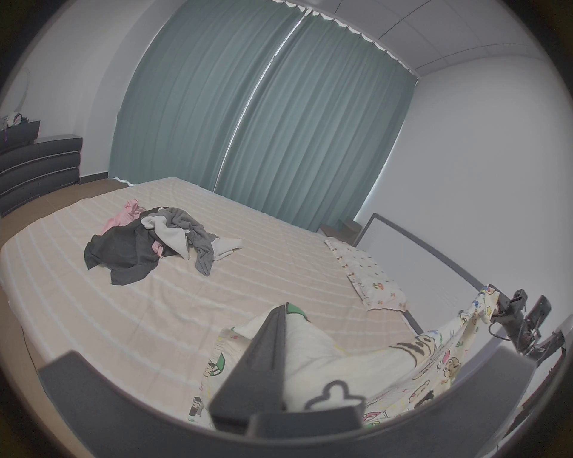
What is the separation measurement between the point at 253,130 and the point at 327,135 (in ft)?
2.478

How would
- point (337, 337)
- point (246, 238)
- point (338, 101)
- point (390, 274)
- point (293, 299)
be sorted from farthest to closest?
1. point (338, 101)
2. point (390, 274)
3. point (246, 238)
4. point (293, 299)
5. point (337, 337)

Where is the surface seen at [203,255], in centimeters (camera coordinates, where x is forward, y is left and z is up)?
(53.6, 30.9, -10.1)

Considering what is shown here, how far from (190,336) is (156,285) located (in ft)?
0.629

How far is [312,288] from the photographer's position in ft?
2.274

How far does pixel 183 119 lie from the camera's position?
122.6 cm

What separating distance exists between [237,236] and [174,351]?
63.0cm

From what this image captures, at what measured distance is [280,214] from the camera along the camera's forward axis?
5.713 feet

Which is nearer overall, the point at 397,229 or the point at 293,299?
the point at 293,299

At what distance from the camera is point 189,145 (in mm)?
1345

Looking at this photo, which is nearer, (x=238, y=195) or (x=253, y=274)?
(x=253, y=274)

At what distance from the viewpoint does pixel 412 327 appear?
2.209 ft

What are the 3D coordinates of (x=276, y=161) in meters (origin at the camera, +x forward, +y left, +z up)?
(1.504, 0.092, 0.688)

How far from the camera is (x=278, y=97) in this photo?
1.243 metres

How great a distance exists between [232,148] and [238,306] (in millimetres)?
1484

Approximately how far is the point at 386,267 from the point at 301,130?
1.495 m

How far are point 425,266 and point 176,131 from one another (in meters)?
2.505

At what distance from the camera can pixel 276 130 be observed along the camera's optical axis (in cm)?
138.5

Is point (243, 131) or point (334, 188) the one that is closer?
point (243, 131)

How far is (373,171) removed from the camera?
160.4cm

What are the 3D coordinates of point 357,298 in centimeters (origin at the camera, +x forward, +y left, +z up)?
(74.9, -39.1, -37.9)

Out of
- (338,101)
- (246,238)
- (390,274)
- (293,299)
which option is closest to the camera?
(293,299)

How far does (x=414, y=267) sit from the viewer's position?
868mm
